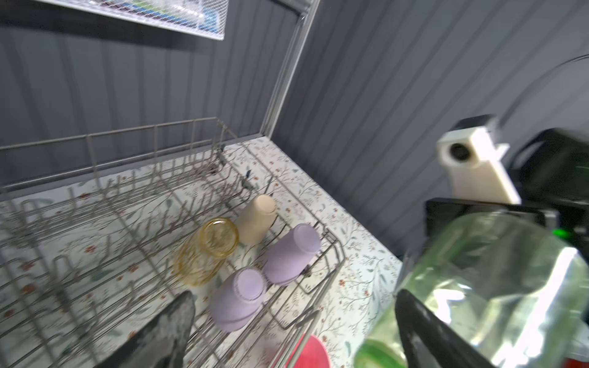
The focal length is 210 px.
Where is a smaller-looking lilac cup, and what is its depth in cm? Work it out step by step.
Location: (289, 256)
Edge pixels: (278, 241), (304, 267)
Apparent size = sqrt((304 - 278)^2 + (267 - 241)^2) = 37 px
Physical size: about 6.9 cm
Depth = focal length * physical size / apparent size = 210 * 6.9 / 37 = 39.2 cm
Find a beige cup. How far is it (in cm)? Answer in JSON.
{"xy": [254, 221], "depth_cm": 43.1}
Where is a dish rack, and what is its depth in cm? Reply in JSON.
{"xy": [93, 236], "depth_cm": 39.8}
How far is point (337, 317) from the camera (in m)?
0.49
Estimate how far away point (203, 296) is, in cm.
41.0
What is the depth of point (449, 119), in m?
0.56
